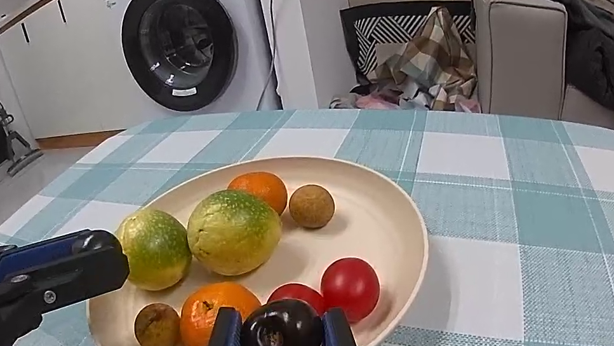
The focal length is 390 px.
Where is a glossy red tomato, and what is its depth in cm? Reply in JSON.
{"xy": [351, 287], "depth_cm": 17.4}
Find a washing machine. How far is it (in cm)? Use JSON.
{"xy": [185, 23], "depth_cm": 134.7}
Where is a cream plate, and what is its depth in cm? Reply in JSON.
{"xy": [376, 224], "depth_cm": 23.6}
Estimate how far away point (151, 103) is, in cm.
149.6
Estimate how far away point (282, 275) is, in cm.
22.3
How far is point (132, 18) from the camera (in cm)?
114.2
